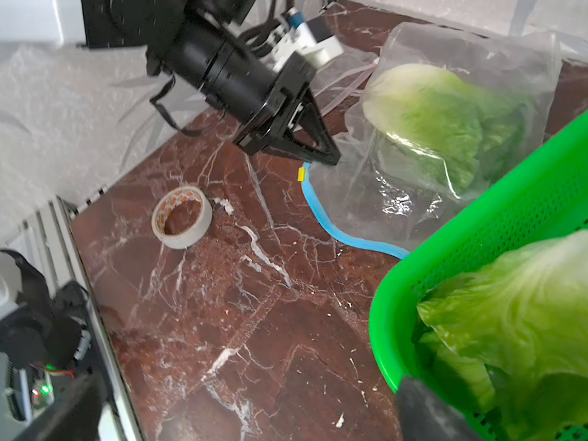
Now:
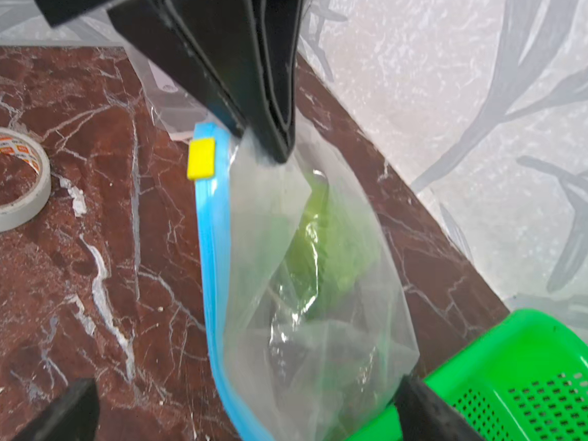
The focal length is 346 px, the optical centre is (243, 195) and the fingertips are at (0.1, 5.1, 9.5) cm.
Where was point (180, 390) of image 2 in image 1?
[322, 282]
